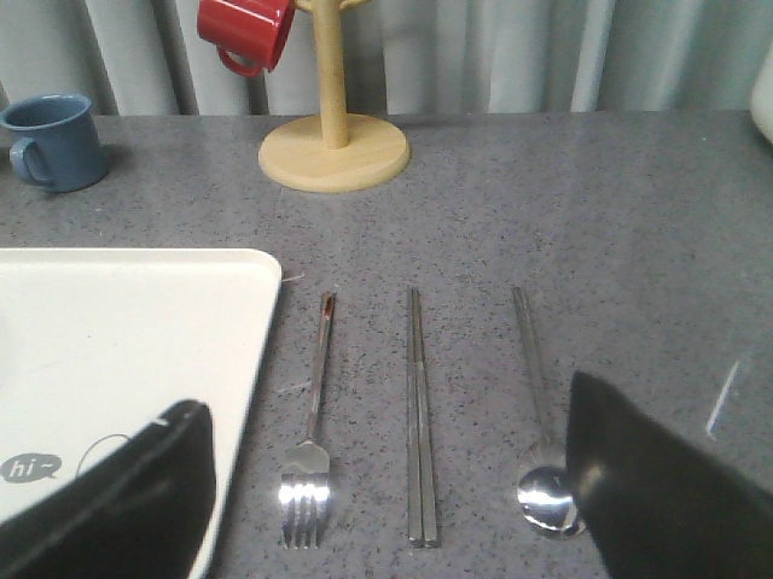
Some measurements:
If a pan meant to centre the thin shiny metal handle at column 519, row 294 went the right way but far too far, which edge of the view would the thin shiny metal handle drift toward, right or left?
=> left
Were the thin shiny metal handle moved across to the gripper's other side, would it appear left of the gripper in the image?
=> yes
